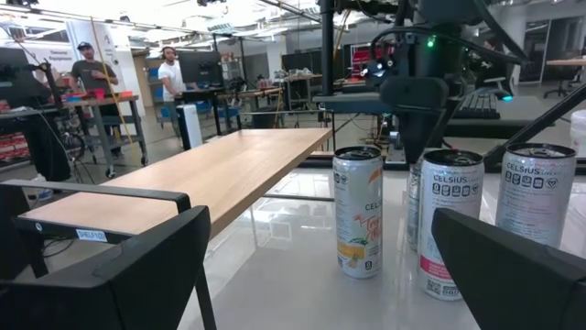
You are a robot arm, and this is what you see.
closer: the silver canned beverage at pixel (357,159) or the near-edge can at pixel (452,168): The near-edge can.
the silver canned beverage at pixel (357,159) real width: 2.1 in.
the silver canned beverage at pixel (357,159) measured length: 6.5 in.
